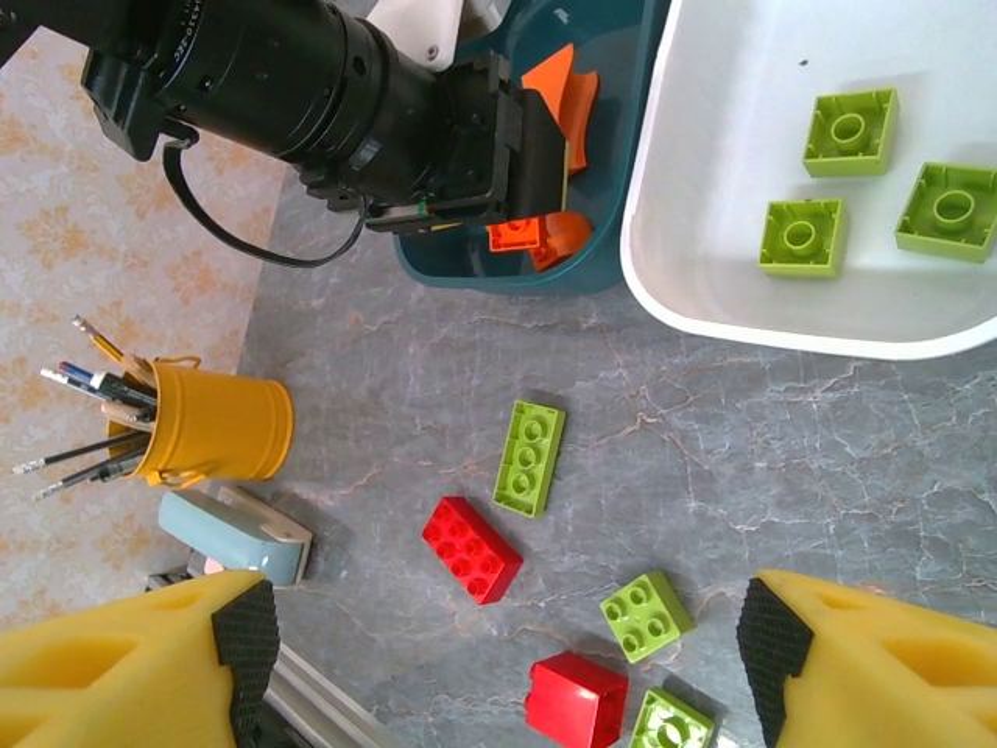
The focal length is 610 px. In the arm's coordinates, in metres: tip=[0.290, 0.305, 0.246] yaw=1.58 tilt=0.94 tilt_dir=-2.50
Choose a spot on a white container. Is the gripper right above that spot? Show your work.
White container: at (742, 69)
Going straight down, the gripper lands at: (835, 549)
Gap right in the image ≈ -0.012 m
Gap up in the image ≈ 0.247 m
Image right, in the arm's axes = (cos(yaw), sin(yaw)) = (cos(1.58), sin(1.58)) = (-0.009, 1.000)
Image up, in the arm's axes = (-sin(yaw), cos(yaw)) = (-1.000, -0.009)
Move = gap right × image right + gap up × image up = -0.012 × (-0.009, 1.000) + 0.247 × (-1.000, -0.009) = (-0.247, -0.014) m
New position = tip + move = (0.290, 0.305) + (-0.247, -0.014) = (0.043, 0.291) m
Distance to move = √((-0.247)² + (-0.014)²) = 0.247 m
Lined up (within 0.02 m)? 0.247 ≥ 0.02, so no
